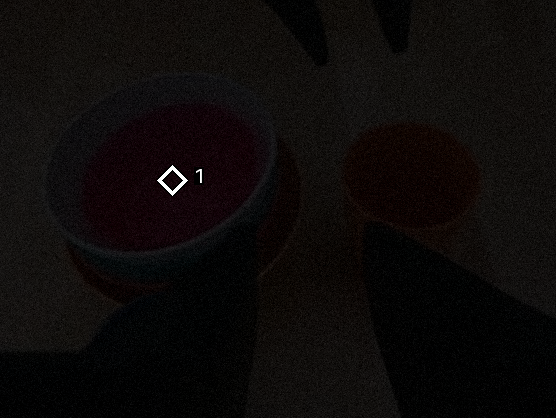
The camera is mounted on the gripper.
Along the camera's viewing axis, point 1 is 0.383 meters out.
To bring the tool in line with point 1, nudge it left.
